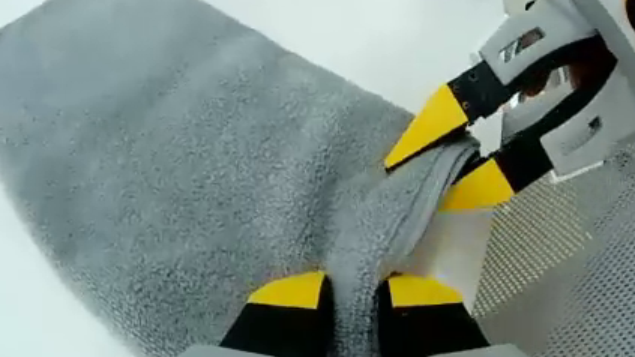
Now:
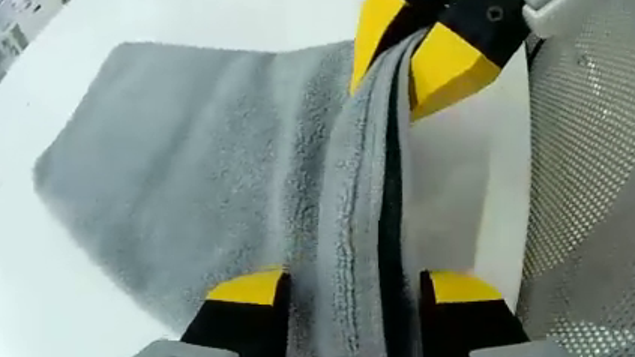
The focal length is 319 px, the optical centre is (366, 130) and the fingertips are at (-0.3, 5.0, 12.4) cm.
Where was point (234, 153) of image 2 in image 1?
[221, 136]
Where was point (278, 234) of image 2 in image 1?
[273, 250]
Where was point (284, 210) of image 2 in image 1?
[287, 230]
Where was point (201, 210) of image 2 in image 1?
[168, 186]
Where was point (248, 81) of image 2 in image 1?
[256, 67]
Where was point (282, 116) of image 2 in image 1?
[291, 123]
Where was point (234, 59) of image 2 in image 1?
[243, 34]
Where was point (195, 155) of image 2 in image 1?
[173, 117]
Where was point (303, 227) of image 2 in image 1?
[302, 253]
